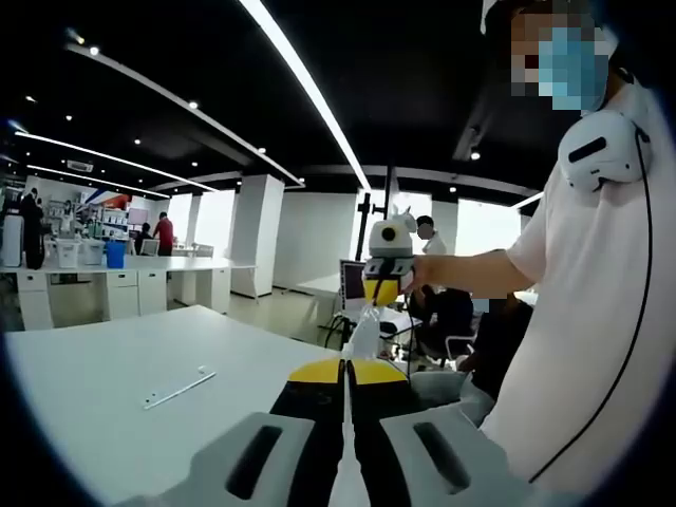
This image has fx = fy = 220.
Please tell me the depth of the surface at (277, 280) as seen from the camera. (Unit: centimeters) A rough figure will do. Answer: 541
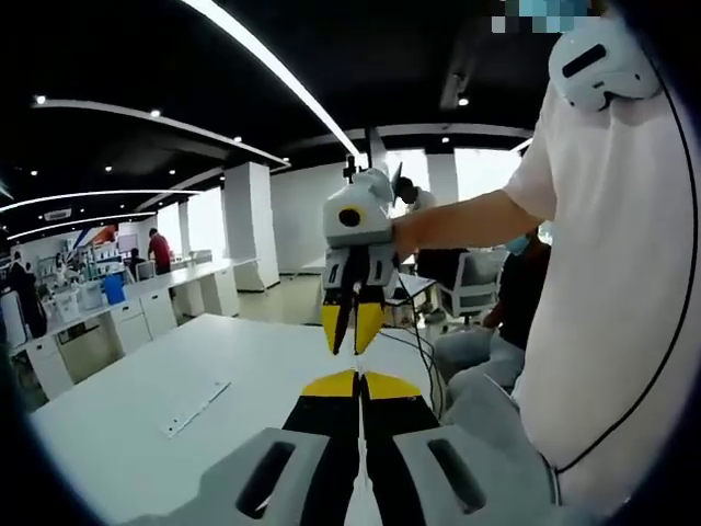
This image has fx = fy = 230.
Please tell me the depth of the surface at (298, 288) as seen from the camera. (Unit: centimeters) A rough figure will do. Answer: 430
